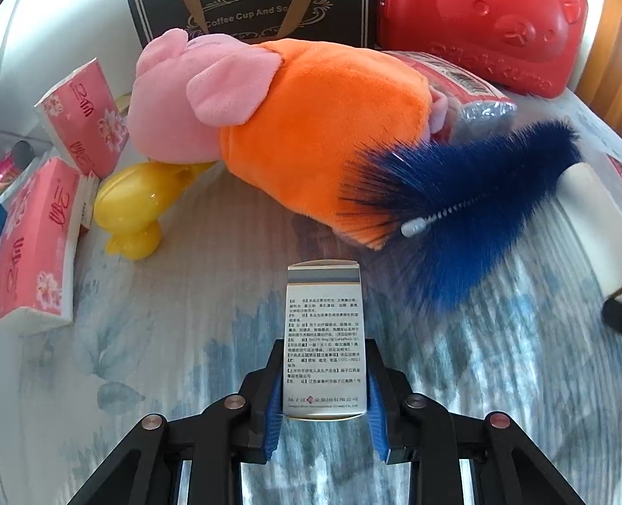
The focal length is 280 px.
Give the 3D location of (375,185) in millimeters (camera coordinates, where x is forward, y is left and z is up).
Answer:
(105, -24, 26)

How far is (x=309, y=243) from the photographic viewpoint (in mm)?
160

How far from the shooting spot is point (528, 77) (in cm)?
24.1

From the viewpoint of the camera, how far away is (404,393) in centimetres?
7.9

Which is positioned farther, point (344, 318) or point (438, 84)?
point (438, 84)

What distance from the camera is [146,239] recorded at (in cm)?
15.4

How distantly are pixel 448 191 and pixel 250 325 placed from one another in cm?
11.1

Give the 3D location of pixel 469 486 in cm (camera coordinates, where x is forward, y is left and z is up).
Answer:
(8.0, -7.2, -10.7)

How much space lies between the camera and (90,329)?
0.140 meters

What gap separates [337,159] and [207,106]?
0.064 metres

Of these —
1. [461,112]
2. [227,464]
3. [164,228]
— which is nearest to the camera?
[227,464]

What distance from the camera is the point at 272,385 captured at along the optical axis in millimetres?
83

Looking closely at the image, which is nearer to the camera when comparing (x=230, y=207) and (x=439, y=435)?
(x=439, y=435)

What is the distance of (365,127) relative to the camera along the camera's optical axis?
0.105 metres

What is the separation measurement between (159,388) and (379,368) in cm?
11.3

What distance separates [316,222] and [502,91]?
1.156 ft

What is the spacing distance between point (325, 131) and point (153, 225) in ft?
0.392

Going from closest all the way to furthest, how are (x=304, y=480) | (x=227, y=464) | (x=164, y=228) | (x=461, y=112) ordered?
(x=227, y=464) → (x=304, y=480) → (x=461, y=112) → (x=164, y=228)

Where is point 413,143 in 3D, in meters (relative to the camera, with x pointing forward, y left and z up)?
(0.106, -0.042, 0.046)

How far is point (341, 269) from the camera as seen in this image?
11.3cm

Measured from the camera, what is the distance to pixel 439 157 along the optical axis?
0.331 ft

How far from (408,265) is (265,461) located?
12.0 centimetres

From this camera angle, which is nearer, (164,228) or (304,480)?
(304,480)
